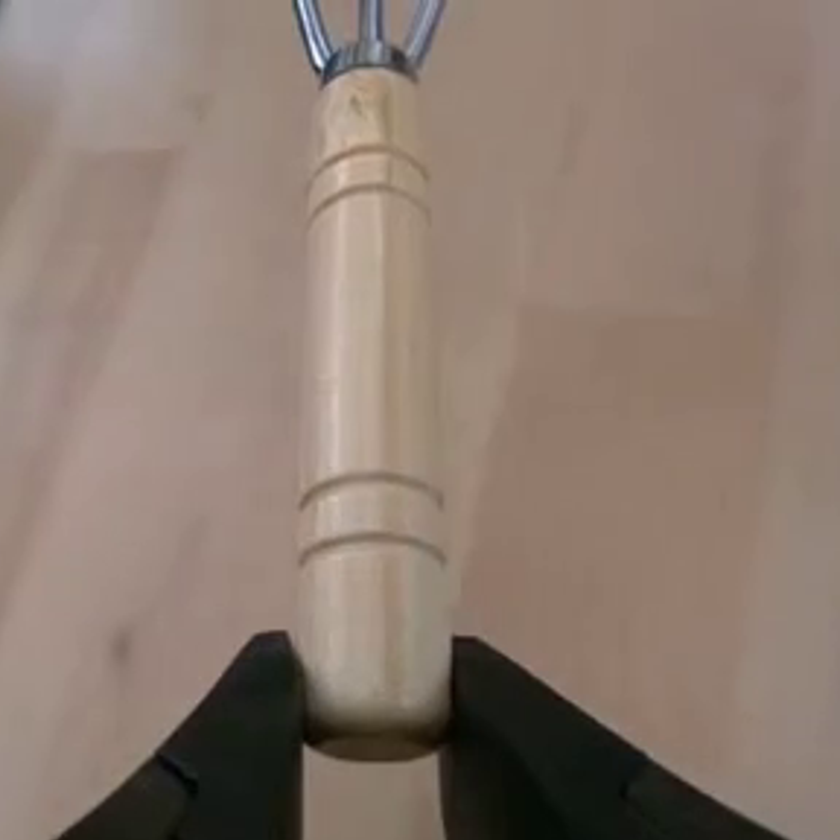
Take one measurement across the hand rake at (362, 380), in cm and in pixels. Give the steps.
True size ≈ 1.6 cm
Opposite edges: (305, 380), (440, 380)
Size in the image = 440 − 305 = 135 px
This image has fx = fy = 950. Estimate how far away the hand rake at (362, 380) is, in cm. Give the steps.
Depth = focal length × true size / size in the image = 950 × 1.6 / 135 = 11.3 cm
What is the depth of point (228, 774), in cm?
7.2
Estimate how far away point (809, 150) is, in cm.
18.1
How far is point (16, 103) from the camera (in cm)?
27.2
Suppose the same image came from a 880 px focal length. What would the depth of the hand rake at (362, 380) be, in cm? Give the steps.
Depth = focal length × true size / size in the image = 880 × 1.6 / 135 = 10.4 cm
